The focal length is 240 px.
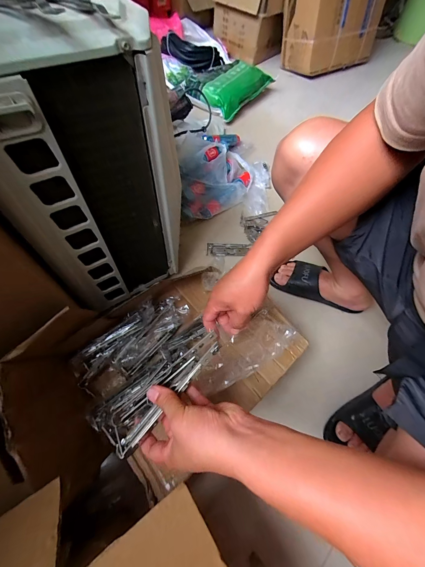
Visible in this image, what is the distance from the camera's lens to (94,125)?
34.3 centimetres

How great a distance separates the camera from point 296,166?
1.299 feet

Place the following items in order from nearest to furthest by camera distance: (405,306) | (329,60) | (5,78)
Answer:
(5,78)
(405,306)
(329,60)

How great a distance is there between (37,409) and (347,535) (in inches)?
19.21

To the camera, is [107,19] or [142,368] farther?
[142,368]

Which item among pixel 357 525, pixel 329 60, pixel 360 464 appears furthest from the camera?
pixel 329 60

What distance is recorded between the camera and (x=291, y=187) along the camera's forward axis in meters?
0.440

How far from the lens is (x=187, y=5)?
1.640 meters

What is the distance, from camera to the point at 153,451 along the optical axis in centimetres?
31.4

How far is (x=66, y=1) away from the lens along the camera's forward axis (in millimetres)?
272

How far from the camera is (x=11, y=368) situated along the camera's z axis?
1.296 feet

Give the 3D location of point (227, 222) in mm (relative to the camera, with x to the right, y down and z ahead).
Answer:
(54, -224, 892)

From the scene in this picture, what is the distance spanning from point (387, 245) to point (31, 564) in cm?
64.3

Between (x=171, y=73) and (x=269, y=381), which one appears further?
(x=171, y=73)

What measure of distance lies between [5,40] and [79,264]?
32.9 cm

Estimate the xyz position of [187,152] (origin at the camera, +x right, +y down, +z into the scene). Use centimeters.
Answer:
(-8.1, -42.5, 78.9)

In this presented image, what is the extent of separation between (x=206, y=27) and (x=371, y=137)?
89.32 inches

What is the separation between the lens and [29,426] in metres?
0.402

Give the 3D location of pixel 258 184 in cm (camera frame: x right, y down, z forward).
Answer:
(18.1, -38.5, 95.1)

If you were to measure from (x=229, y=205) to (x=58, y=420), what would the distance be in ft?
2.533

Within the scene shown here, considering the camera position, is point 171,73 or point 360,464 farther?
point 171,73

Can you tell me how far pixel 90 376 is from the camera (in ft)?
1.828

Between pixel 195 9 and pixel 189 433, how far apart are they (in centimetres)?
249.4
